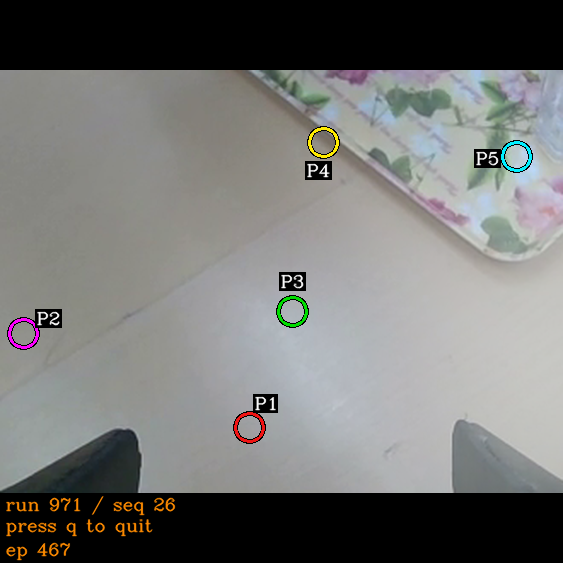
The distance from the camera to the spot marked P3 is 36 centimeters.
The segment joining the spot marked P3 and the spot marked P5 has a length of 15 centimeters.
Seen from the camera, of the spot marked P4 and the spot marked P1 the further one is the spot marked P4.
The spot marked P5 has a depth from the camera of 37 centimeters.
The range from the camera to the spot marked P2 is 38 centimeters.
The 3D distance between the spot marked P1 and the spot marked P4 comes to 17 centimeters.
